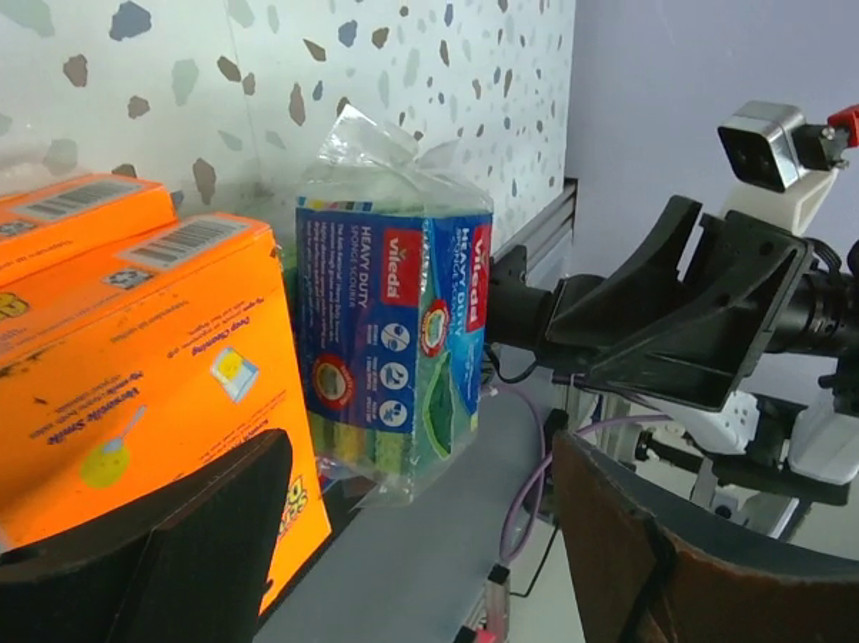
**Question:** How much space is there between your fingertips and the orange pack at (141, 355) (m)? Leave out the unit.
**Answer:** 0.080

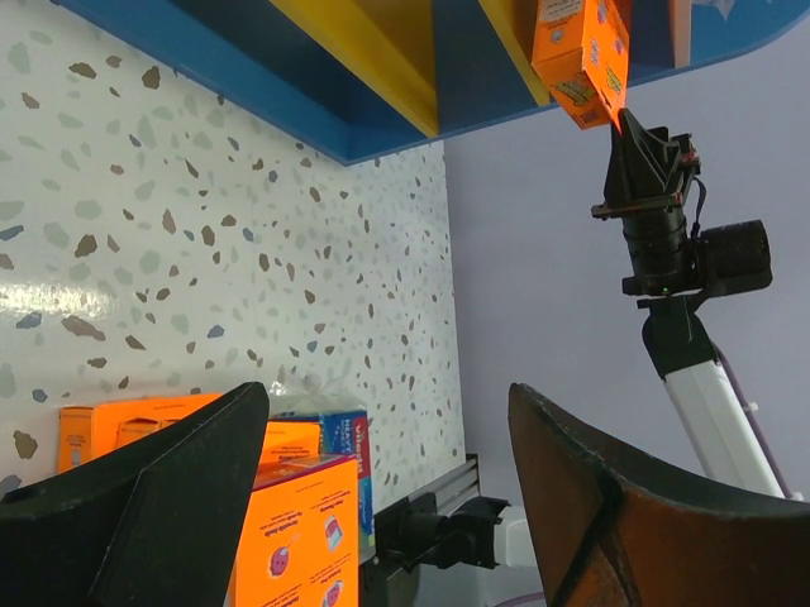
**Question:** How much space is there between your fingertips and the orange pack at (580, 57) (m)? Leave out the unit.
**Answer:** 0.323

